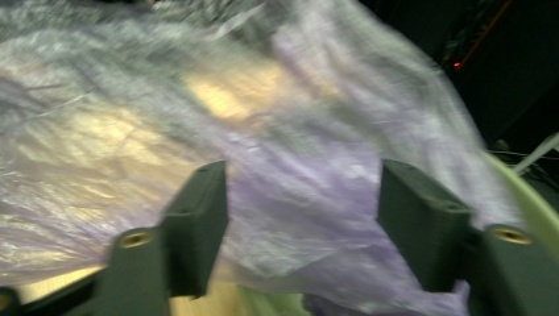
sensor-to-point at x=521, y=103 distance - 1.39 meters
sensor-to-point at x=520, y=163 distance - 1.61 meters
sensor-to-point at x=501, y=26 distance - 1.58 meters
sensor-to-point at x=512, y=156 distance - 1.71 meters
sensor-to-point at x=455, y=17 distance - 1.35 meters
